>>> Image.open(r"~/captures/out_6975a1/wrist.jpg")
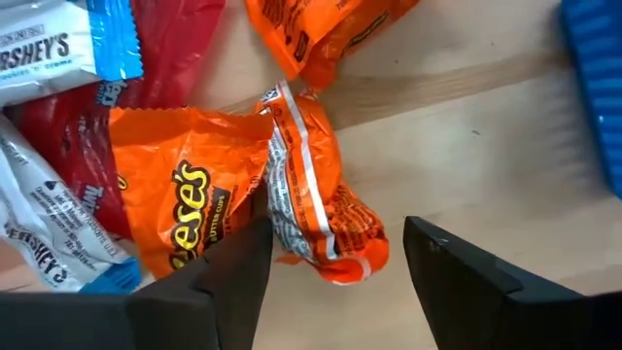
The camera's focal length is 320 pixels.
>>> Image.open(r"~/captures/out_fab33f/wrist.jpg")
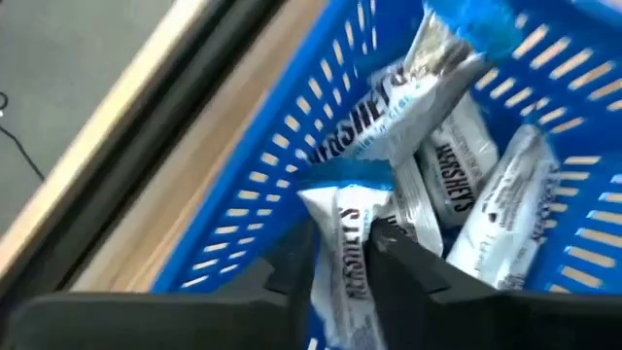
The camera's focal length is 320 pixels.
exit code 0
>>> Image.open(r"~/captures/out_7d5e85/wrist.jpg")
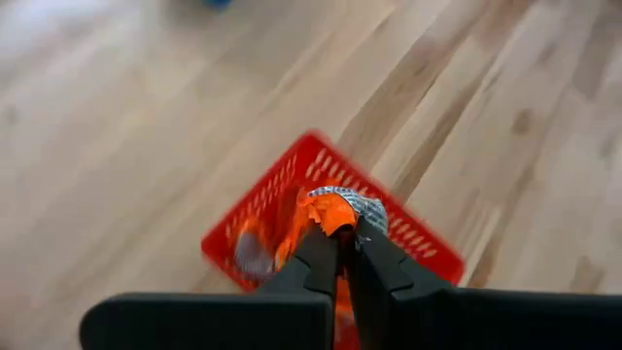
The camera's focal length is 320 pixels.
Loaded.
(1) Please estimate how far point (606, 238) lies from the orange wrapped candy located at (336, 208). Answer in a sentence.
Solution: distance from point (606, 238) to the orange wrapped candy located at (336, 208) is roughly 40.8 centimeters
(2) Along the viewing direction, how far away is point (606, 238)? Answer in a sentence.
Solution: Seen from the camera, point (606, 238) lies at a depth of 34.7 centimeters.
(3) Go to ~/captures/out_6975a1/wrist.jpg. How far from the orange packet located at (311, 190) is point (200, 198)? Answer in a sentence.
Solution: The distance separating point (200, 198) and the orange packet located at (311, 190) is roughly 3.6 centimeters.
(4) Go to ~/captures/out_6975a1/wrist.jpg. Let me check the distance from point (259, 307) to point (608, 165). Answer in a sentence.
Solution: The distance from point (259, 307) to point (608, 165) is 14.3 centimeters.
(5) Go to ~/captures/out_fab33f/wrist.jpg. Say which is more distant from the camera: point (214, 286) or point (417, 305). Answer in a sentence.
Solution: When point (214, 286) and point (417, 305) are compared by camera distance, the farther is point (214, 286).
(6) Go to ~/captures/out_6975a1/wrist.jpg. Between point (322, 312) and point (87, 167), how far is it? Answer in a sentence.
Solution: The distance separating point (87, 167) and point (322, 312) is roughly 11.1 centimeters.
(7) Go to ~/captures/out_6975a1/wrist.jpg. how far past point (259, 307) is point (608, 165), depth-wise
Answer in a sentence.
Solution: The distance from the camera to point (608, 165) exceeds that to point (259, 307) by 3.4 centimeters.
